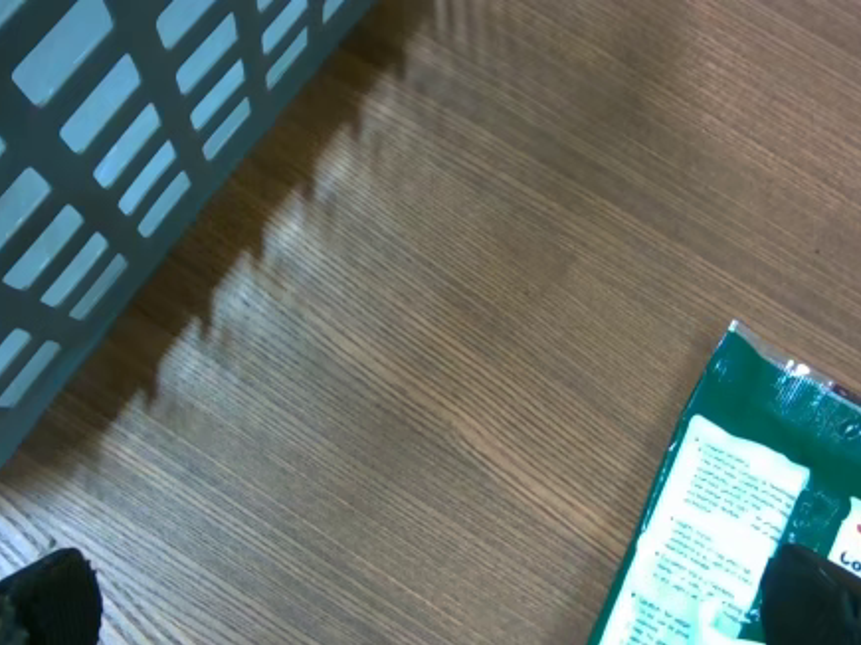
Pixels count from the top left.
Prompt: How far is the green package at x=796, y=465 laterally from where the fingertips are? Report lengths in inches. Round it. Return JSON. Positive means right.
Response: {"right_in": 6}

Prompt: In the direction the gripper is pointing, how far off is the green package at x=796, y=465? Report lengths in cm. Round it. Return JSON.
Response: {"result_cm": 15}

